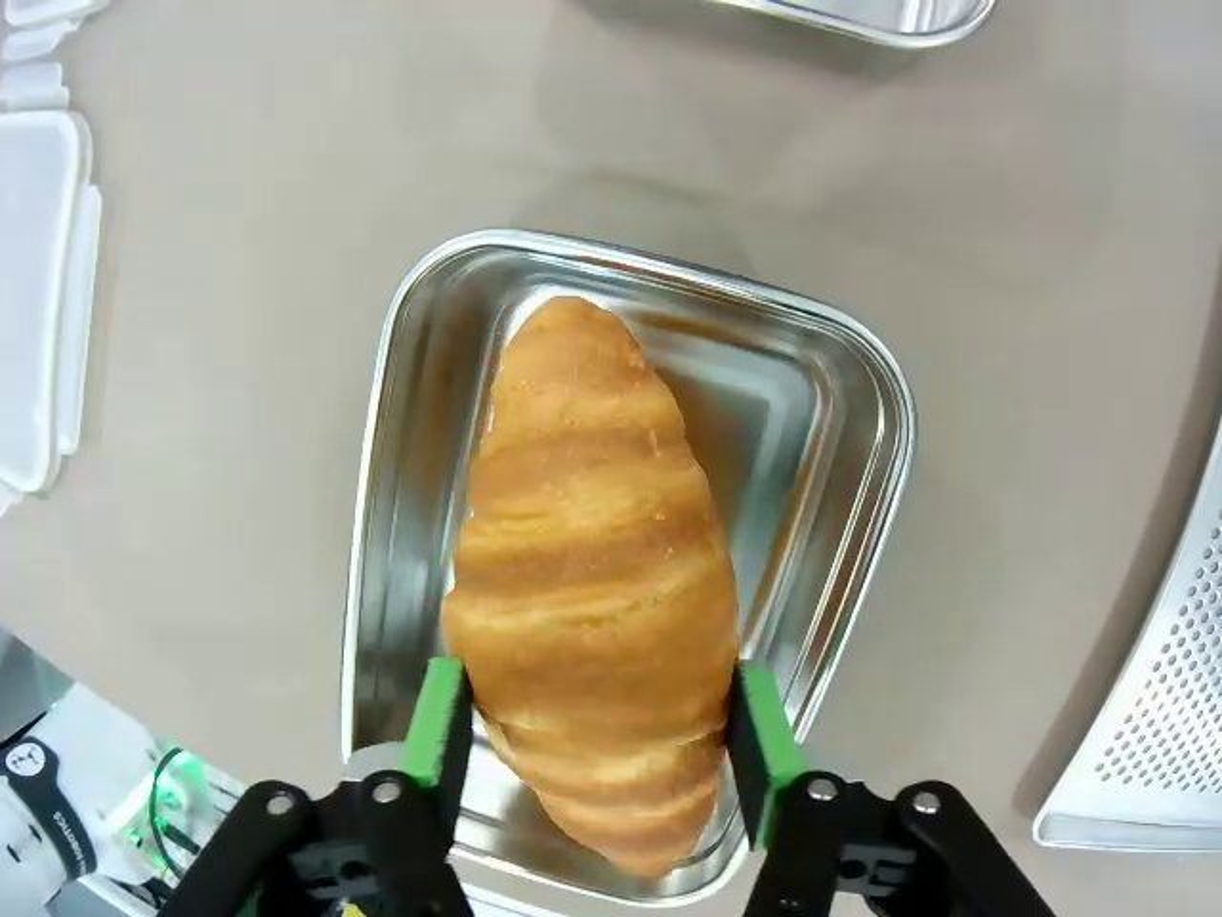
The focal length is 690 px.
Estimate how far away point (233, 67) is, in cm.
20.0
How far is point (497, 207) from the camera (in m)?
0.201
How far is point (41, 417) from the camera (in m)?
0.261
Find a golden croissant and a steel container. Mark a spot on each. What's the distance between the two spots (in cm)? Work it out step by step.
Golden croissant: pixel (594, 575), depth ~ 11.8 cm
Steel container: pixel (841, 413), depth ~ 19.8 cm
Gap in the image plane ~ 7.9 cm
Depth gap = 19.8 - 11.8 = 8.0 cm
Distance = sqrt(gap in the image plane**2 + depth gap**2) = sqrt(7.9**2 + 8.0**2) = 11.2 cm
